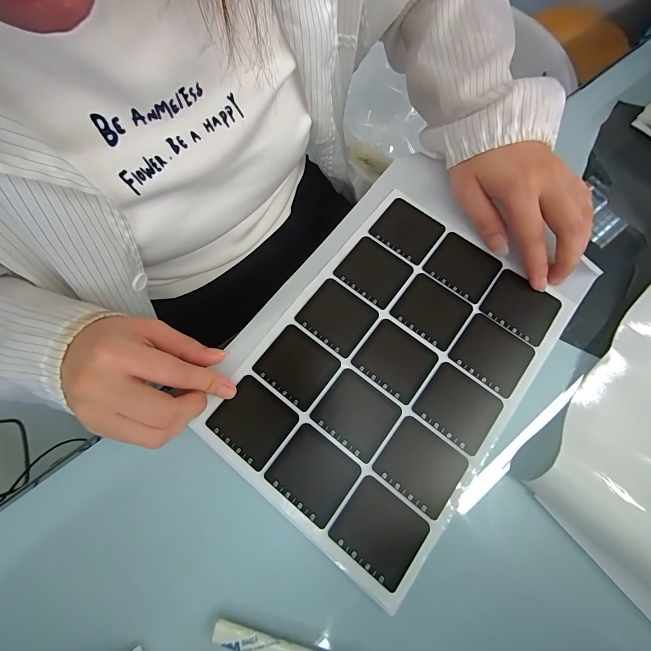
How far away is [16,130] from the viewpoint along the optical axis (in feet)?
0.466

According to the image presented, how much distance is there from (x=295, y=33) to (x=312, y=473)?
0.307 m

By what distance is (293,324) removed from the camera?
24.6cm

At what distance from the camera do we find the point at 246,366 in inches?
9.27

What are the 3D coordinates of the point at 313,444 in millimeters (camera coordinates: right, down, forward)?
(-9, 90, 220)

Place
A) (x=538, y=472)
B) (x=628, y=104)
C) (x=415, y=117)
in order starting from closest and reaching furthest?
(x=538, y=472), (x=628, y=104), (x=415, y=117)

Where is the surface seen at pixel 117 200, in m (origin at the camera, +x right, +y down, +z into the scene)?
(-0.139, -0.084, 0.196)

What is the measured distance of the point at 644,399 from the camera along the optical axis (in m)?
0.225

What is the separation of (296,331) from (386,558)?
0.173 metres

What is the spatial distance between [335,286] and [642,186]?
384 mm

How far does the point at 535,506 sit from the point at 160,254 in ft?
1.181

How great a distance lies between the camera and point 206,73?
19.0 centimetres

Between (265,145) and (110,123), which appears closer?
(110,123)

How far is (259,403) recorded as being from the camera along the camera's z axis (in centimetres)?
22.9

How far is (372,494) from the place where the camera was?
0.693 ft

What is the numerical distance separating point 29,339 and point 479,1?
1.450ft

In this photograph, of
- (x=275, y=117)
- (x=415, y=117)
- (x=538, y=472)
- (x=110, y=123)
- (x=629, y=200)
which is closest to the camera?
(x=110, y=123)

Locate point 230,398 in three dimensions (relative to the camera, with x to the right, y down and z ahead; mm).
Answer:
(-73, 57, 228)

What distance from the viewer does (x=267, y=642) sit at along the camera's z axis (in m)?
0.186

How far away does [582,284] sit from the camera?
24.9 cm

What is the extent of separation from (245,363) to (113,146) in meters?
0.169

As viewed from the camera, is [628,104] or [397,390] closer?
[397,390]

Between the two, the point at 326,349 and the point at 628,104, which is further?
the point at 628,104
